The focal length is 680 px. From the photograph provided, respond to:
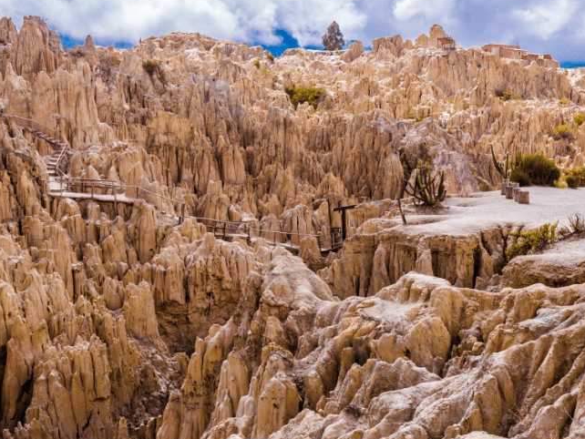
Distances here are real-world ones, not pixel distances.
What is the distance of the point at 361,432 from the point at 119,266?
1888cm

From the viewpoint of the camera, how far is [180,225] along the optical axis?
1141 inches

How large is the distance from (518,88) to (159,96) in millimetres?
34897

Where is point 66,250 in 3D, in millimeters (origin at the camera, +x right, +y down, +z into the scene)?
(-8064, 1126, 24560)

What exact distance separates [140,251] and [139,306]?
4421 mm

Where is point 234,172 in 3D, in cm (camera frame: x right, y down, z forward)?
(-309, -251, 3673)

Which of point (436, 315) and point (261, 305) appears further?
point (261, 305)

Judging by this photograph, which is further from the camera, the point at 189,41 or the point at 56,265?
the point at 189,41

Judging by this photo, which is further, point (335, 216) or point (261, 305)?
point (335, 216)

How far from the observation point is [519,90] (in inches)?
2410

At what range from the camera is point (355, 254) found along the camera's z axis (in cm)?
2091

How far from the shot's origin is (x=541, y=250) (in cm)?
1592

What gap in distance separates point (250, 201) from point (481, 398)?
26913 millimetres

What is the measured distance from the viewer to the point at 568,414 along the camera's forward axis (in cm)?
738

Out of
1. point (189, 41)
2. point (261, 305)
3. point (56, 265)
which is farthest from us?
point (189, 41)

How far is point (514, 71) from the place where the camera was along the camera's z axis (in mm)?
62362

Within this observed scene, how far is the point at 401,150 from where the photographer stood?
37211 millimetres

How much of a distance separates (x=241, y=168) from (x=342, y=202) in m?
6.08

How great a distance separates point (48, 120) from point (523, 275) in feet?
88.4

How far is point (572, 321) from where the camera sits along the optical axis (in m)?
9.20

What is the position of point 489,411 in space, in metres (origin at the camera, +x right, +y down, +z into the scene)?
(2.33, 2.27, 7.94)

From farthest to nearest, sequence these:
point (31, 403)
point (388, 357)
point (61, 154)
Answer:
point (61, 154), point (31, 403), point (388, 357)

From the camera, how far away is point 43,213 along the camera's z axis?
26.1 metres
